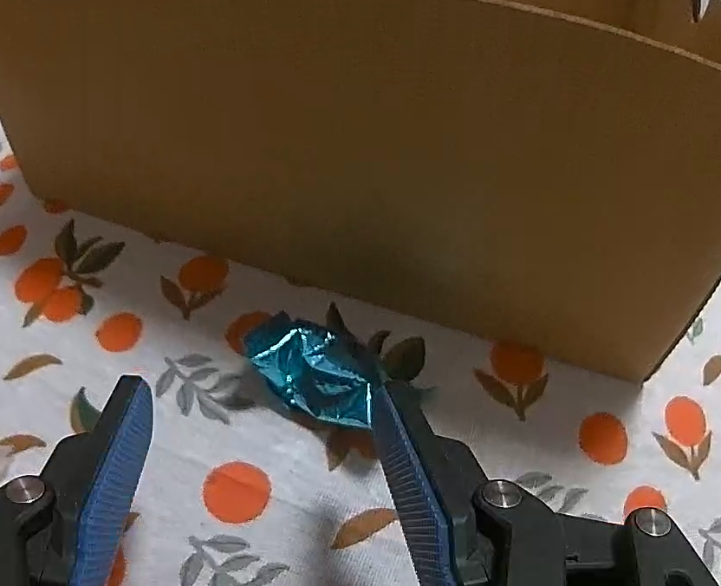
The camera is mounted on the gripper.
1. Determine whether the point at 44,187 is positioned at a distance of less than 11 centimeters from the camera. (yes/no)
No
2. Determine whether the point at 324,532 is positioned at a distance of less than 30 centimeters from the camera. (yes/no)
Yes
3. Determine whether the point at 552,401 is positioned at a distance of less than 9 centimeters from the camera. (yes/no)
No
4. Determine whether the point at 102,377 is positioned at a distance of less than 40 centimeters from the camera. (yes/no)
Yes
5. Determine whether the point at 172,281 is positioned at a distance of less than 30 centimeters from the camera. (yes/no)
Yes
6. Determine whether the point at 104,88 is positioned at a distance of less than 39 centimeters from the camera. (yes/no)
Yes
